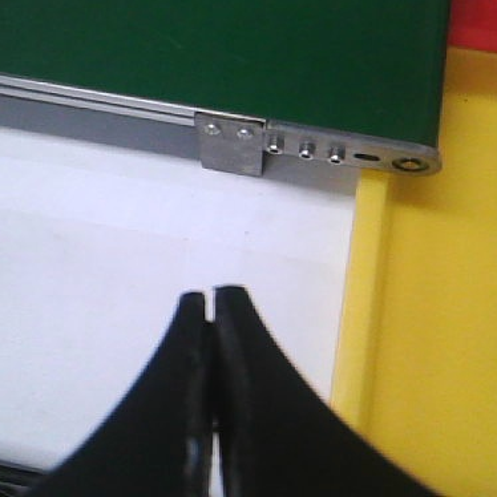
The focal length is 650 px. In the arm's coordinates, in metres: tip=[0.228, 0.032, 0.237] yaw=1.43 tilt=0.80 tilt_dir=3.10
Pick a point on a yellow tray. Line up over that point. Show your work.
Yellow tray: at (488, 354)
Going straight down, the gripper lands at: (268, 418)
Offset right in the picture ≈ 0.108 m
Offset up in the picture ≈ 0.025 m
Picture right, in the arm's axes = (cos(yaw), sin(yaw)) = (cos(1.43), sin(1.43)) = (0.140, 0.990)
Picture up, in the arm's axes = (-sin(yaw), cos(yaw)) = (-0.990, 0.140)
Move = offset right × picture right + offset up × picture up = 0.108 × (0.140, 0.990) + 0.025 × (-0.990, 0.140) = (-0.010, 0.110) m
Target = tip + move = (0.228, 0.032) + (-0.010, 0.110) = (0.218, 0.142) m
Distance to move = √((-0.010)² + 0.110²) = 0.110 m
Lined up before moving (within 0.02 m)? 0.110 ≥ 0.02, so no
